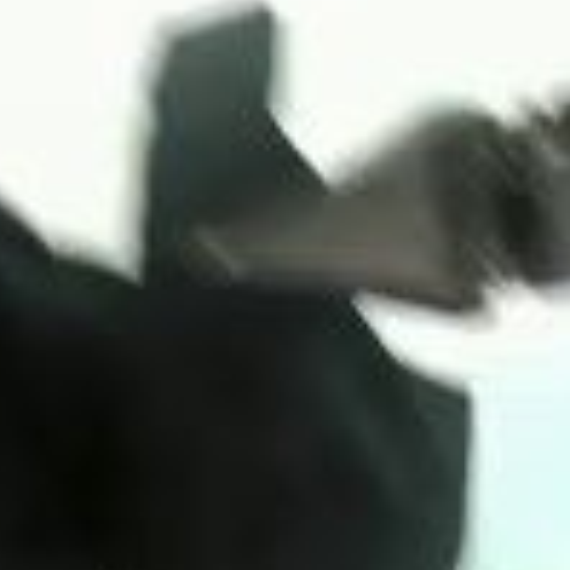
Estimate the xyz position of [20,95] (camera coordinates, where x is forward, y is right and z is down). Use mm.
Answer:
(537, -102, -73)

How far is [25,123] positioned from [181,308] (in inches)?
3.64

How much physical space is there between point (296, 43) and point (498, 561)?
0.253 metres

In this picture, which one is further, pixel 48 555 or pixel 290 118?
pixel 290 118

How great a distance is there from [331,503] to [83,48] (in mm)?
209

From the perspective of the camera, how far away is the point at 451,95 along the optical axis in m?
0.712

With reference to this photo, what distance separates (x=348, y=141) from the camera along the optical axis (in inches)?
25.66

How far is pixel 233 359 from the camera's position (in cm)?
54.3

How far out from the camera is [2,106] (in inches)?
20.83

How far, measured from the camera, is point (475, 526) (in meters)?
0.627

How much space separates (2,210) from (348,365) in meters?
0.163

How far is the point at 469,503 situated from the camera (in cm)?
63.0

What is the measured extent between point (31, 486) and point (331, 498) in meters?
0.136

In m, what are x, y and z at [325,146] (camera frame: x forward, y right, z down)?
(0.641, 0.018, -0.062)

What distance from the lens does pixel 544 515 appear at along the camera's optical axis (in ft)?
2.166

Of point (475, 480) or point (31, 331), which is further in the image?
point (475, 480)

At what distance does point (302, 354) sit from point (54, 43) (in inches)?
6.24

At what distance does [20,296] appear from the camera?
49.1cm

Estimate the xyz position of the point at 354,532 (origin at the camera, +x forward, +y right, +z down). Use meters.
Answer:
(0.566, 0.029, 0.101)

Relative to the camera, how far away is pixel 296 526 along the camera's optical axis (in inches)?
21.54
